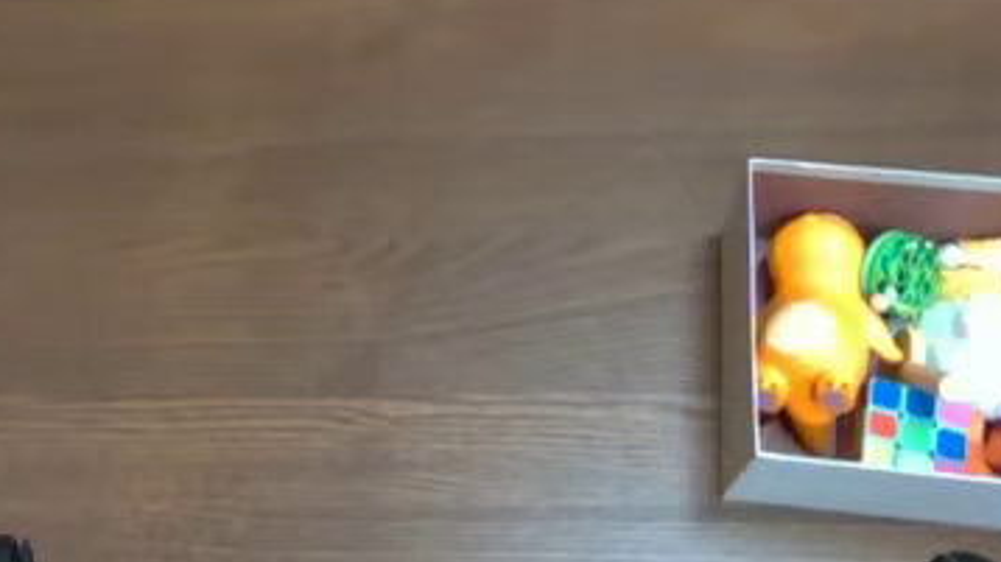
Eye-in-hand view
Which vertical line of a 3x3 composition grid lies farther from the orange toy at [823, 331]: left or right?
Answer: left
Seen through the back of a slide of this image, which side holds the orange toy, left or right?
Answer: left
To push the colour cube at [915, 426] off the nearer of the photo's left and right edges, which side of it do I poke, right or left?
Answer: left
